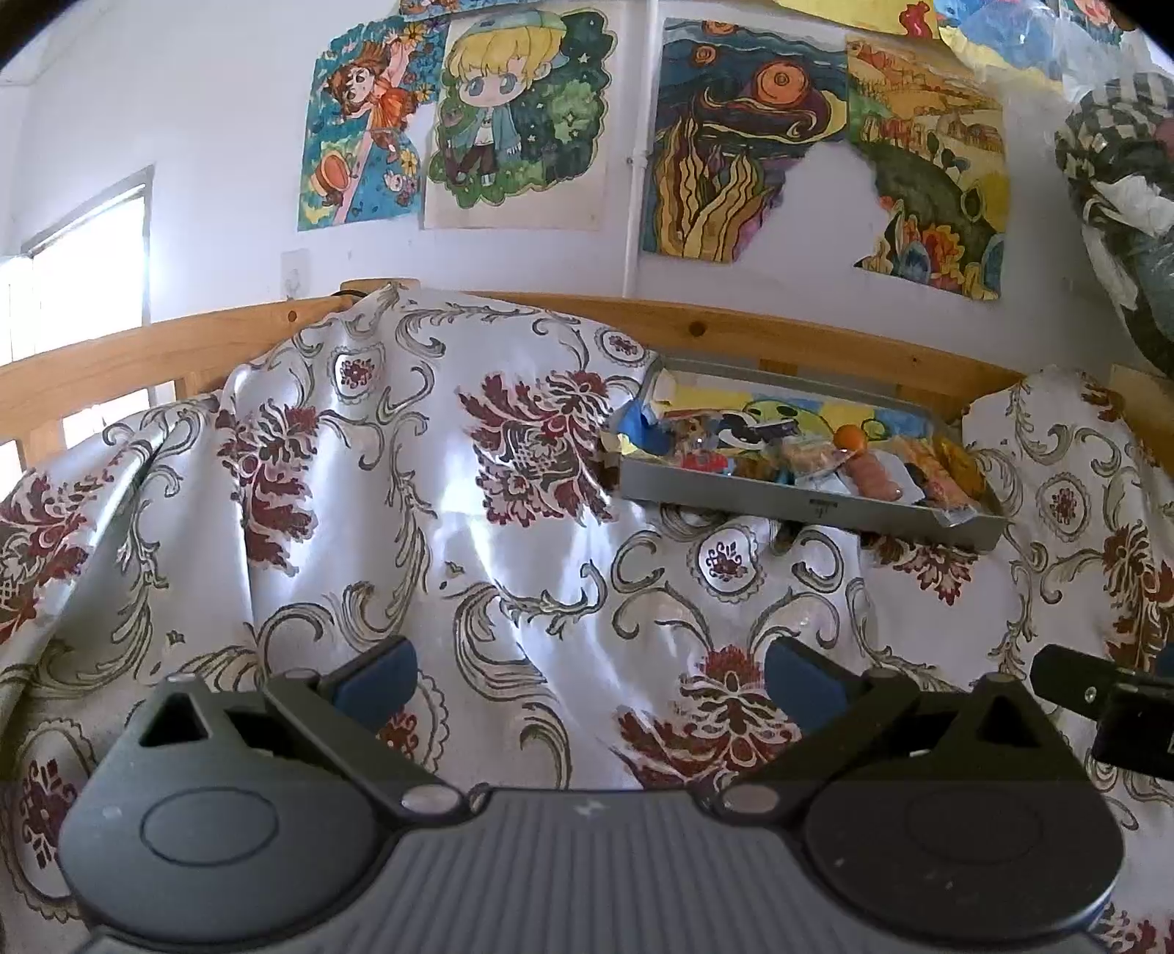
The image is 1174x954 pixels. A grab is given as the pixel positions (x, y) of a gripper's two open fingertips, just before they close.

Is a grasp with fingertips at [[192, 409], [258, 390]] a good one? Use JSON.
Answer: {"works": false, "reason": "off_balance"}

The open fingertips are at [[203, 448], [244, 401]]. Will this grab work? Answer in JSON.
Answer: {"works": false, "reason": "slips"}

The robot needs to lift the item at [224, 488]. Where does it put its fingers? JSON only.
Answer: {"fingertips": [[191, 434], [259, 422]]}

